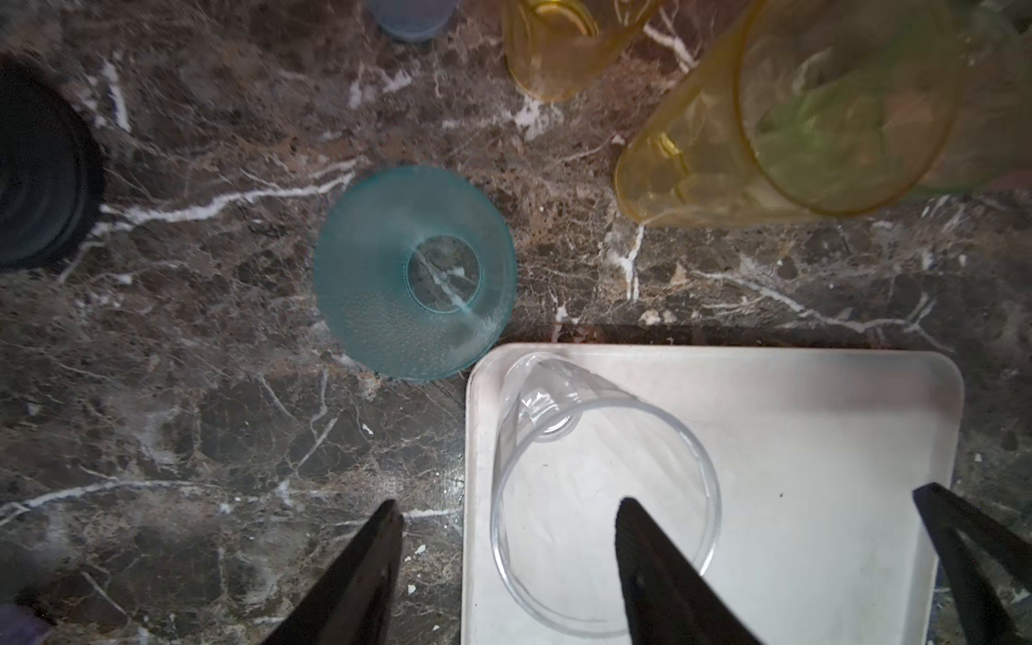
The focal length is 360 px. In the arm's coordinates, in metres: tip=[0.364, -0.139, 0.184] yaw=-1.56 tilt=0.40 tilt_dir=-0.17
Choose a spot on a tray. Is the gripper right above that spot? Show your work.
Tray: at (825, 431)
Spot straight below the gripper: (483, 372)
Gap right in the picture ≈ 0.268 m
Gap up in the picture ≈ -0.052 m
Picture right, in the arm's axes = (cos(yaw), sin(yaw)) = (cos(-1.56), sin(-1.56)) = (0.011, -1.000)
Picture up, in the arm's axes = (-sin(yaw), cos(yaw)) = (1.000, 0.011)
Move = gap right × picture right + gap up × picture up = 0.268 × (0.011, -1.000) + (-0.052) × (1.000, 0.011) = (-0.049, -0.269) m
Target = tip + move = (0.364, -0.139) + (-0.049, -0.269) = (0.315, -0.408) m
Distance to move = √((-0.049)² + (-0.269)²) = 0.273 m
Lined up (within 0.02 m)? 0.273 ≥ 0.02, so no
